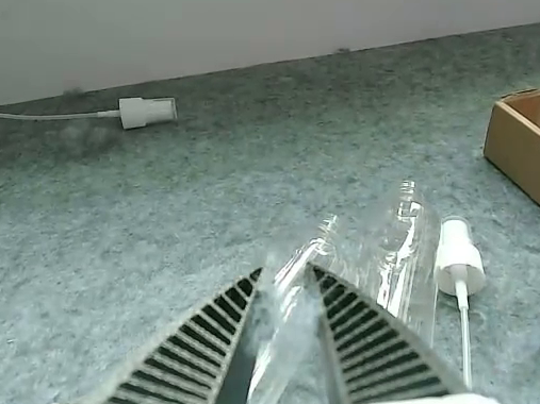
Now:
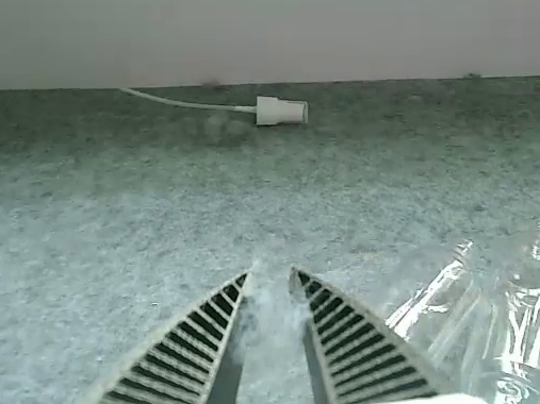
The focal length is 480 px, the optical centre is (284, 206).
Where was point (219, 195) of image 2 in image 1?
[85, 209]
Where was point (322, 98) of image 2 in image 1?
[193, 91]
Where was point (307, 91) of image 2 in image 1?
[177, 87]
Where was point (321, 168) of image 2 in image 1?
[193, 164]
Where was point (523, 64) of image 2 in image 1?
[387, 33]
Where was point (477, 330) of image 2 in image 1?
hidden
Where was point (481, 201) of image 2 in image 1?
[354, 173]
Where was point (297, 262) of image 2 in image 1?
[169, 265]
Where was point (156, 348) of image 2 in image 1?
on the gripper
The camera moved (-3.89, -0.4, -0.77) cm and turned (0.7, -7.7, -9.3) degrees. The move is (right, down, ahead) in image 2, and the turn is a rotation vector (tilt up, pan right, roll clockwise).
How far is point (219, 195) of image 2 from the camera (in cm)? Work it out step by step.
Same point in image 1: (85, 209)
Lens distortion: small
Without the rotation = (85, 209) rotated by (-0.7, 7.7, 9.3) degrees = (158, 189)
Disparity in x = 158 - 219 = -61 px
Pixels from centre = 158 - 284 = -126 px
Depth = (focal length × move right - pixels from centre × move ahead) / disparity = (480 × (-3.89) - (-126) × (-0.77)) / (-61) = (-1867.2 - 97.02) / (-61) = -1964.22 / (-61) = 32.2 cm
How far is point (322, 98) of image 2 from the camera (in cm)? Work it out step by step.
Same point in image 1: (193, 91)
Lens distortion: small
Without the rotation = (193, 91) rotated by (-0.7, 7.7, 9.3) degrees = (277, 91)
Disparity in x = 277 - 322 = -45 px
Pixels from centre = 277 - 284 = -7 px
Depth = (focal length × move right - pixels from centre × move ahead) / disparity = (480 × (-3.89) - (-7) × (-0.77)) / (-45) = (-1867.2 - 5.39) / (-45) = -1872.59 / (-45) = 41.6 cm
